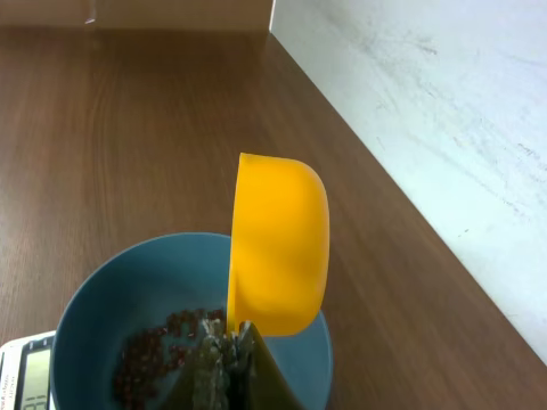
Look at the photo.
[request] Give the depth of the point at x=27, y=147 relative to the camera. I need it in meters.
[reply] Roughly 0.464 meters.
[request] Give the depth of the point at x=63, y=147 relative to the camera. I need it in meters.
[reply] Roughly 0.478 meters.
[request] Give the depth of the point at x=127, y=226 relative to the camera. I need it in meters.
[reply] Roughly 0.403 meters.
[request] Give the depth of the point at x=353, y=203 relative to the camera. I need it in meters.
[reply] Roughly 0.506 meters.
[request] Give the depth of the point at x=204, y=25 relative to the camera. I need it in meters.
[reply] Roughly 0.863 meters.
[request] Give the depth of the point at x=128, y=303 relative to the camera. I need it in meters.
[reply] Roughly 0.270 meters.
